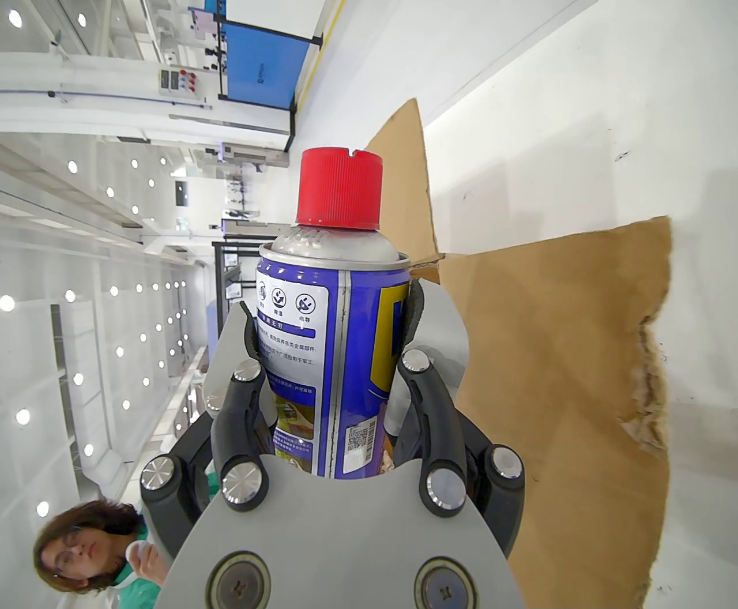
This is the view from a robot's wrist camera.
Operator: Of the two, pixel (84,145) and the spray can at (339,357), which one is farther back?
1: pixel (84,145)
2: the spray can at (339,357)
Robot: 1
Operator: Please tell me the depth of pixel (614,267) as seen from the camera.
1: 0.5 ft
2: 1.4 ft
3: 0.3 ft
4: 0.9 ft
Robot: 3
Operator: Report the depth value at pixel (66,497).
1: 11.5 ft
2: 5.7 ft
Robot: 1
